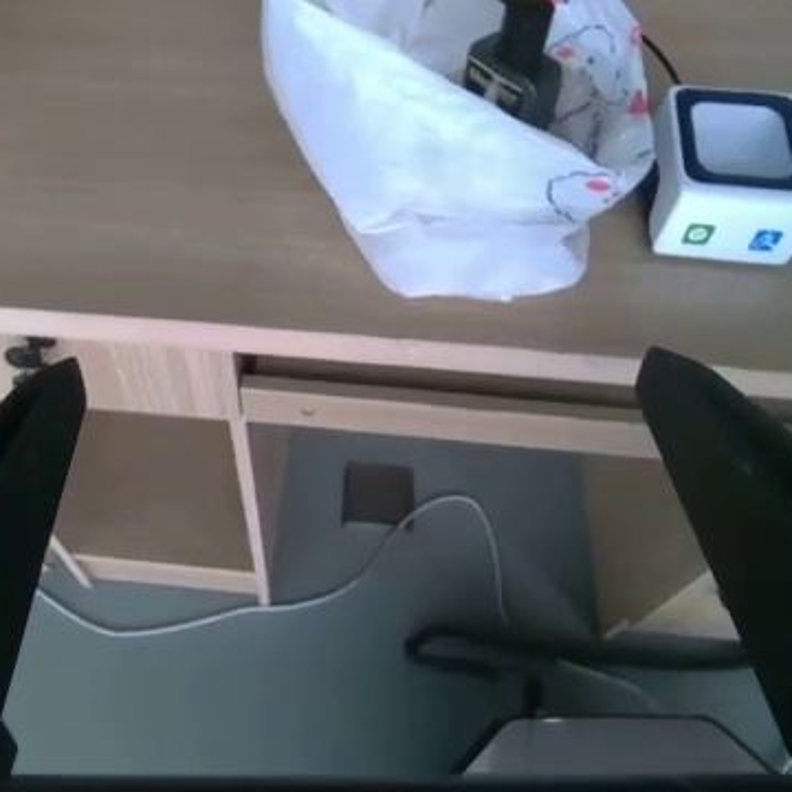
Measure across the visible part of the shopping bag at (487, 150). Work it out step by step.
Actual size ~ 23.2 cm
Endpoints: (300, 150), (654, 150)
Size in pixels = 654 - 300 = 354 px
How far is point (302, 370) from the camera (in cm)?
58.5
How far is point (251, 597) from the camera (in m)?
1.102
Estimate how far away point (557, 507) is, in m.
1.186
